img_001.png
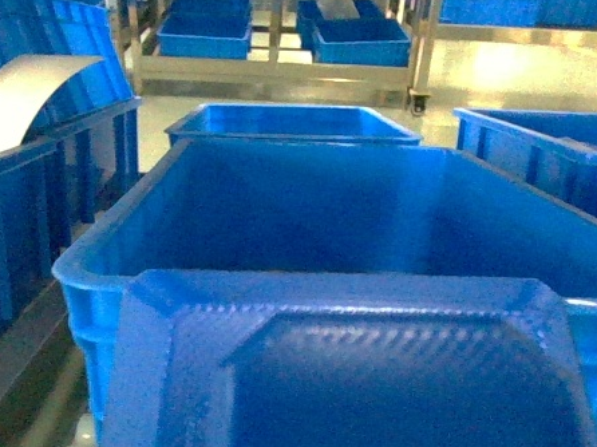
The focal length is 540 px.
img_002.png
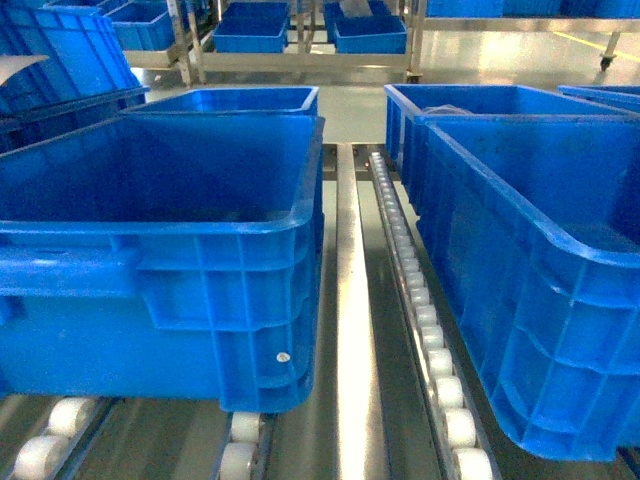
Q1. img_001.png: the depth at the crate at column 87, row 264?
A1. Somewhere near 0.249 metres.

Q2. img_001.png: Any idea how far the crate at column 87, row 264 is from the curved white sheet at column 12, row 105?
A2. Straight line: 0.373 metres.

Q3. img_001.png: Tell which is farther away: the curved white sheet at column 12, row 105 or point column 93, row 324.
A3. The farther one is the curved white sheet at column 12, row 105.

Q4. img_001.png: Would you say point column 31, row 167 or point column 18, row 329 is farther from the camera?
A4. It's point column 31, row 167.

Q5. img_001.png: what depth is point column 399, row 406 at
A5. Somewhere near 0.080 metres.

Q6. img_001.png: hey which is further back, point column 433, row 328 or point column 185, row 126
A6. Point column 185, row 126 is deeper.

